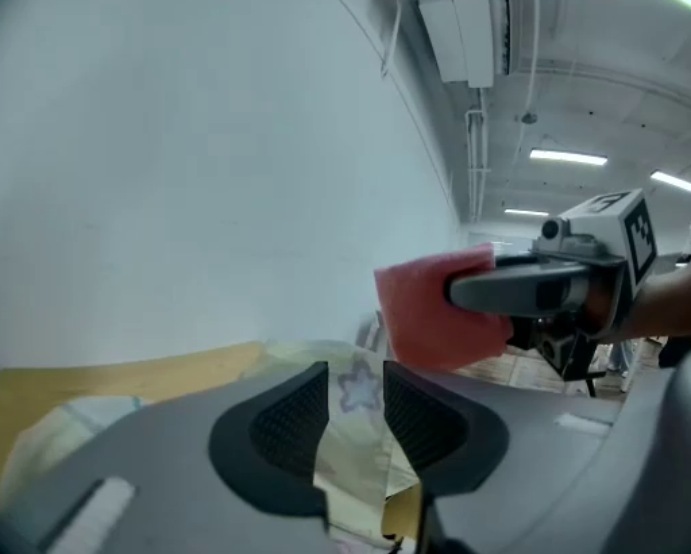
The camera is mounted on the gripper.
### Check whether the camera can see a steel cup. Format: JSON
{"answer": false}

